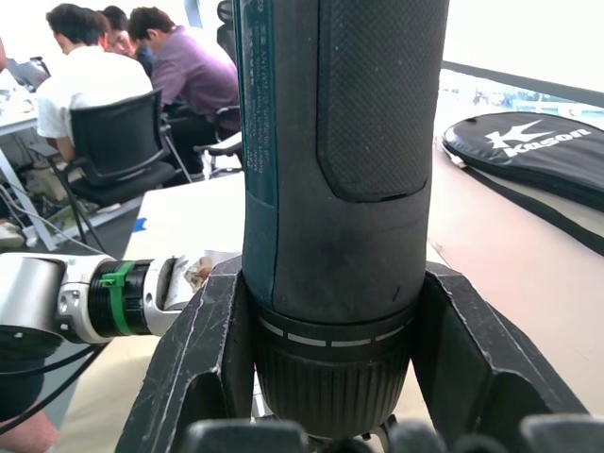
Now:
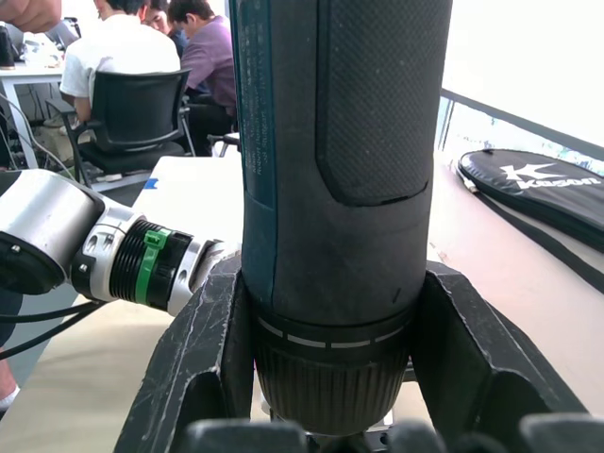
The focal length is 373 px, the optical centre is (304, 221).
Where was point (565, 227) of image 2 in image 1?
[559, 191]
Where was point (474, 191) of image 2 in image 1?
[462, 166]
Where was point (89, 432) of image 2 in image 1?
out of view
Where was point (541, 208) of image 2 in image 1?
[531, 174]
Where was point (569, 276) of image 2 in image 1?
[568, 245]
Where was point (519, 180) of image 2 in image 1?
[506, 147]
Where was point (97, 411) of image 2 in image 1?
out of view
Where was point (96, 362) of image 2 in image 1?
[110, 434]
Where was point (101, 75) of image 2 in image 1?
[75, 112]
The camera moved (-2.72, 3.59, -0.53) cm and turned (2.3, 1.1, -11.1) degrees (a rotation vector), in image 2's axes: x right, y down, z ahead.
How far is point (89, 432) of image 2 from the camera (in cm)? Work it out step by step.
Same point in image 1: out of view, so can't triangulate
Estimated depth: about 23.3 cm
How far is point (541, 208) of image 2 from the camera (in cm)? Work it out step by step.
Same point in image 1: (531, 174)
Lens distortion: small
Without the rotation = (531, 174) rotated by (-2.3, -1.1, 11.1) degrees = (524, 233)
Shift in y = 233 - 208 = 25 px
Pixels from centre = 233 - 221 = 12 px
Depth = (focal length * move down - pixels from centre * move ahead) / shift = (373 * 3.59 - 12 * (-0.53)) / 25 = (1339.07 - (-6.36)) / 25 = 1345.43 / 25 = 53.8 cm
